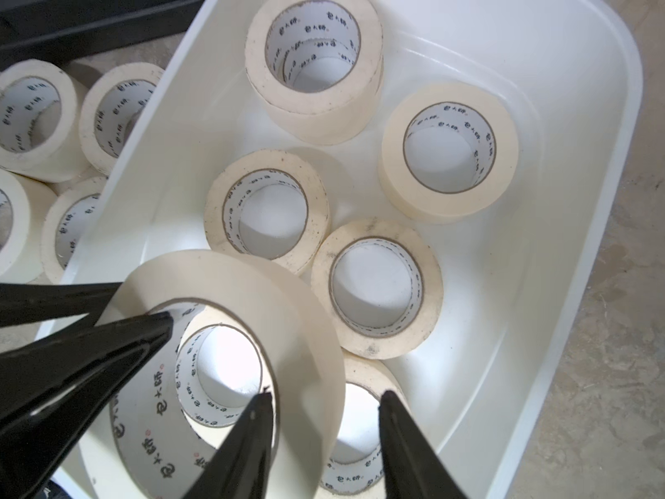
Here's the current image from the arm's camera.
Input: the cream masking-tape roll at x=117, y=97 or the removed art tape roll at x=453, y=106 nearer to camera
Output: removed art tape roll
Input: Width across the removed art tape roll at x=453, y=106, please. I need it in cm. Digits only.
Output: 11.6
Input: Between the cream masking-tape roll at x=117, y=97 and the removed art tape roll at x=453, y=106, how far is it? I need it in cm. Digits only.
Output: 34.2
